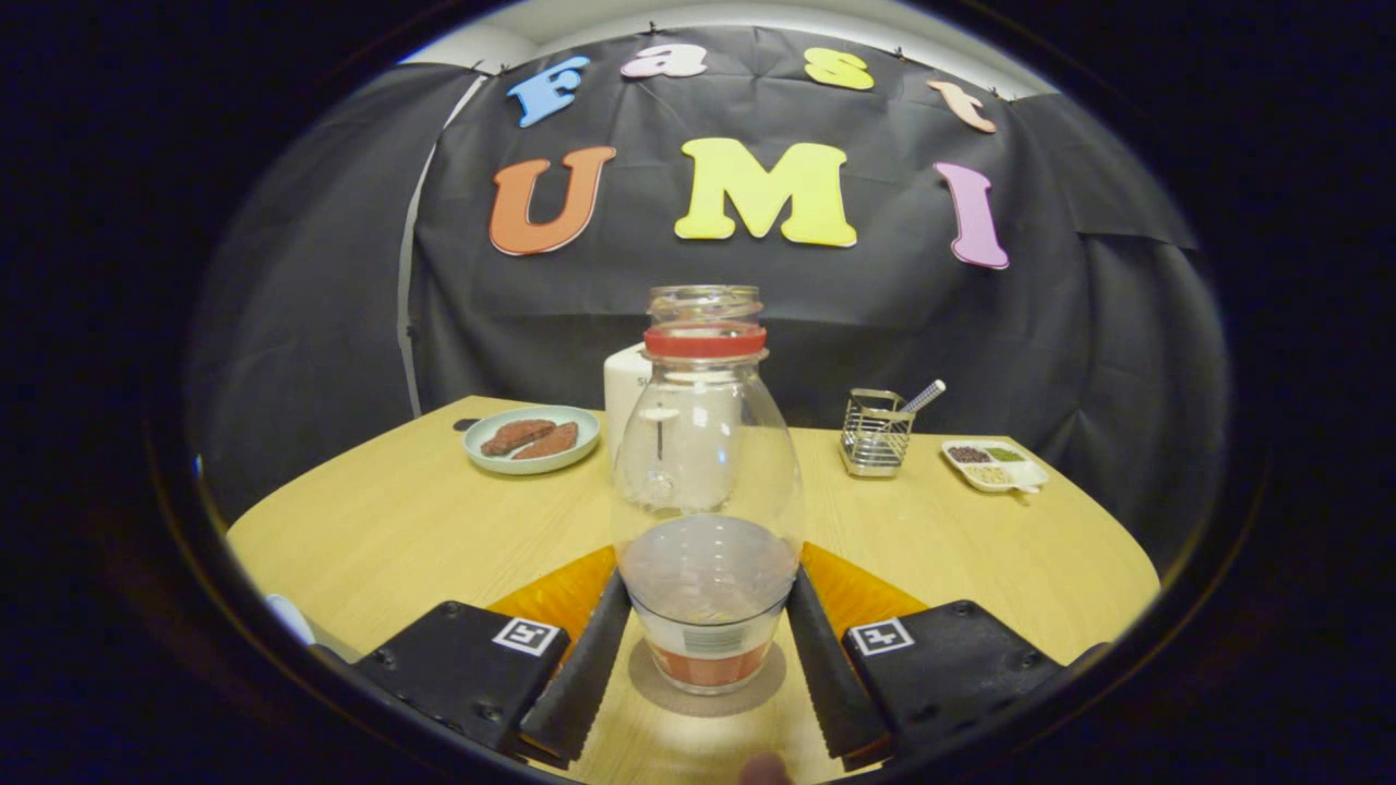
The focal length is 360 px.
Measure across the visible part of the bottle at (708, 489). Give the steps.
Real size: about 5.5 cm
Edge pixels: (614, 489), (801, 489)
Size in the image = 801 - 614 = 187 px
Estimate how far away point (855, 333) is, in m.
0.58
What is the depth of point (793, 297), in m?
0.58
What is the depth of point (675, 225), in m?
0.57
